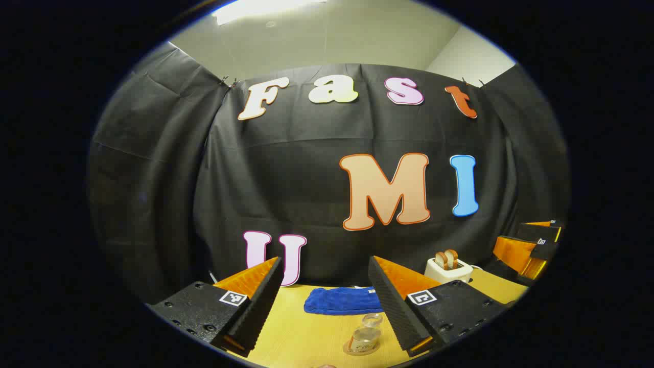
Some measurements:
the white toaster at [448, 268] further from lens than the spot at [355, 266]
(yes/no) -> no
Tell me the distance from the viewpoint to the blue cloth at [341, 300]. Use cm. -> about 42.4 centimeters
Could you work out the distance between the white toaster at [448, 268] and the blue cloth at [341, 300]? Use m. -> about 0.381 meters
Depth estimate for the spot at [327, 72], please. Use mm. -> about 742 millimeters
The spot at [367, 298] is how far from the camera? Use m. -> about 0.426 meters
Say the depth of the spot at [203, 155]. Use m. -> about 0.711 meters
